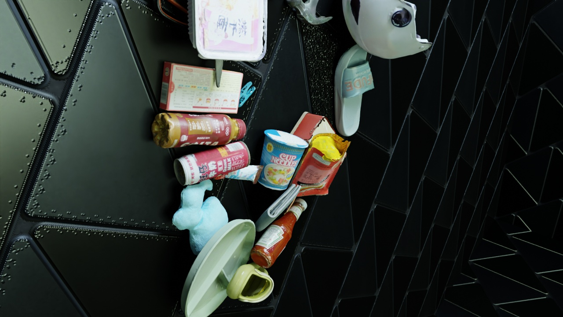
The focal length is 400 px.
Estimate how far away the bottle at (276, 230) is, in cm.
96.1
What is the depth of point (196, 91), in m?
0.696
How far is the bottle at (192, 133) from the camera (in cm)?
71.3
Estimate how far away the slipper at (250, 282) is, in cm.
90.0
